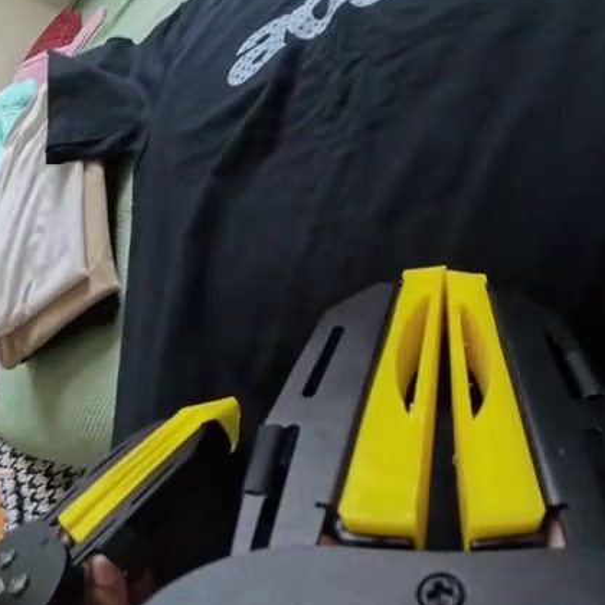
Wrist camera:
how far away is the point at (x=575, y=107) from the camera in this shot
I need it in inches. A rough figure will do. Close to 6 inches.
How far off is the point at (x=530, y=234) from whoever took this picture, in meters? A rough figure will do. It's roughly 0.16 meters from the lens.
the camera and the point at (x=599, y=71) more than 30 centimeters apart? No.
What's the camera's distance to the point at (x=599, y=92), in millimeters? The depth is 146 millimeters.
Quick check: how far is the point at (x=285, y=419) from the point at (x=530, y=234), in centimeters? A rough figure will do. About 15 centimeters, straight-line.
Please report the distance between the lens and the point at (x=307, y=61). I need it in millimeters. About 305 millimeters from the camera.
